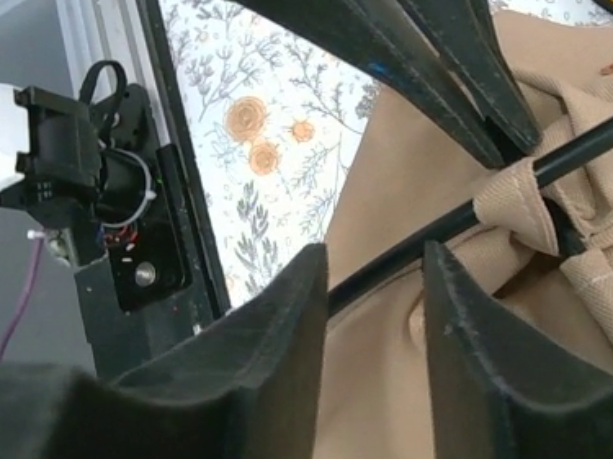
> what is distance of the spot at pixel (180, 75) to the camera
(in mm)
Roughly 581 mm
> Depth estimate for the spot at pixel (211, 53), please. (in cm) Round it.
Roughly 57 cm
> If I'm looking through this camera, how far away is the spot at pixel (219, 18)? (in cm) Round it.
Roughly 57 cm
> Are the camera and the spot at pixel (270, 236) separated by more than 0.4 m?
Yes
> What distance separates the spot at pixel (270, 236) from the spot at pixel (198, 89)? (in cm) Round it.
Roughly 15 cm
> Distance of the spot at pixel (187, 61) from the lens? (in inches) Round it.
Roughly 23 in
